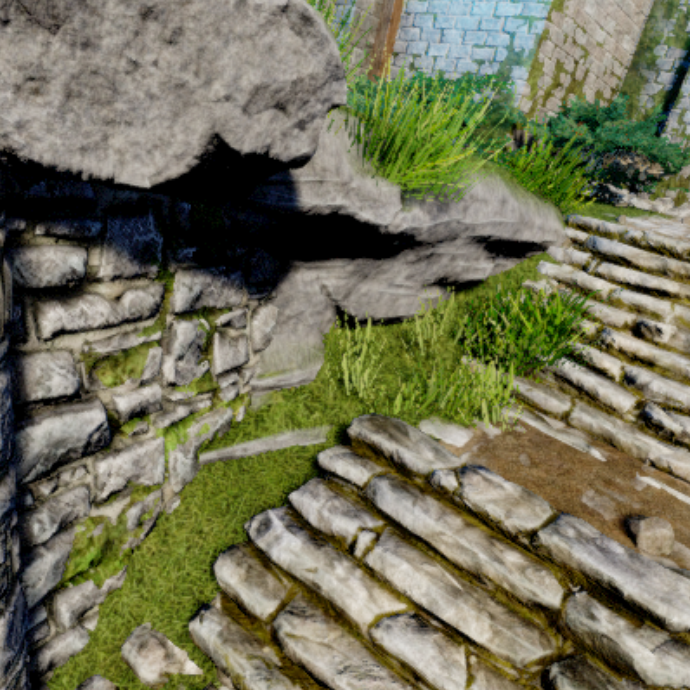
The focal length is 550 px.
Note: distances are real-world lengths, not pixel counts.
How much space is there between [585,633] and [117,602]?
2965 mm

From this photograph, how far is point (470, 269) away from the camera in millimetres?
5773

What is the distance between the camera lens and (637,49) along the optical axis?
10.3 metres

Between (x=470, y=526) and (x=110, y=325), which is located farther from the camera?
(x=470, y=526)

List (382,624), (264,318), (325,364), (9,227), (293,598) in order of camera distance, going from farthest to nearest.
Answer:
(325,364), (264,318), (293,598), (382,624), (9,227)

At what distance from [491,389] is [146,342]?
297 centimetres

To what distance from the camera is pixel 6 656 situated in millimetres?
2613

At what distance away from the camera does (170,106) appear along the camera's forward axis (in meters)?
2.66

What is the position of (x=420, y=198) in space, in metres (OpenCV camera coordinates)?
(0.59, -1.10, 4.47)

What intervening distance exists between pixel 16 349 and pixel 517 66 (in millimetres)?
8208

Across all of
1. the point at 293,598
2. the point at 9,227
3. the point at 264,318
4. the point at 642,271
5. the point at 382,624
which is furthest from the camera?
the point at 642,271

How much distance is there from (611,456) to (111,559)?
13.1 ft

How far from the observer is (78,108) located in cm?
251

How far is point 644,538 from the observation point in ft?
12.0

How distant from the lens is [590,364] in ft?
17.8

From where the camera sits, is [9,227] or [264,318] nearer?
[9,227]

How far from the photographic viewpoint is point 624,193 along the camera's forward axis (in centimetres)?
1028

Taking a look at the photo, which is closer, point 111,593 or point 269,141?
point 269,141

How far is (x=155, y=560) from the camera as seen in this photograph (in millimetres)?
3736

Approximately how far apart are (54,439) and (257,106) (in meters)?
2.03

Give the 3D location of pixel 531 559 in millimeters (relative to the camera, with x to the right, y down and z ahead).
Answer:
(1231, 1420, 3480)

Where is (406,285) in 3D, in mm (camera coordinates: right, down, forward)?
(595, -536, 5431)

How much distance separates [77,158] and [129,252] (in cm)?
81
